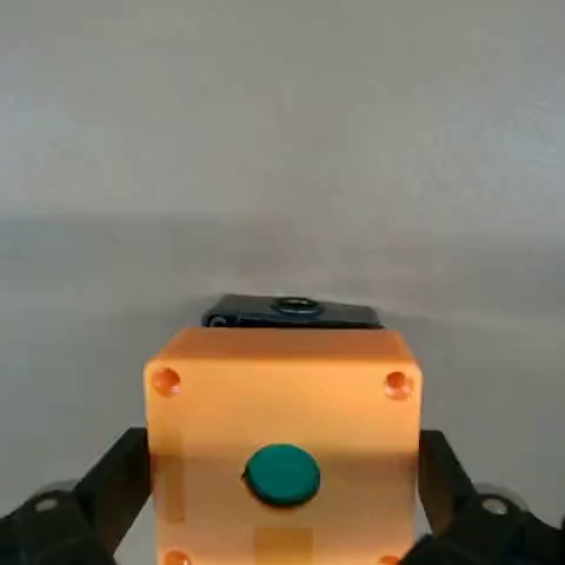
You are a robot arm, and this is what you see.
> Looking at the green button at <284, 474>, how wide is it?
2.2 centimeters
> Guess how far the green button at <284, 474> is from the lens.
12.9 centimeters
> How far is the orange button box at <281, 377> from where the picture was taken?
12.6 centimeters
